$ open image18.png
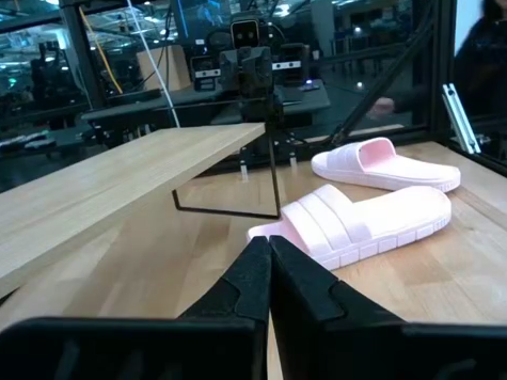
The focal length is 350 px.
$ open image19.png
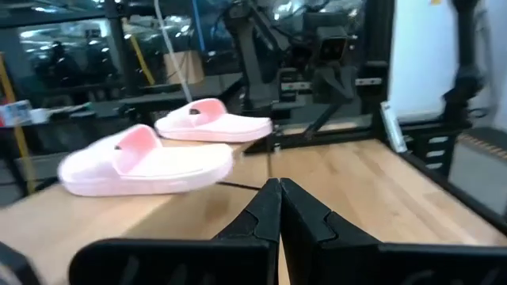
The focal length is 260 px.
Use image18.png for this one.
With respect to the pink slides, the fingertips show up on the left side of the frame.
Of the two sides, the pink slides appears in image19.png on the left.
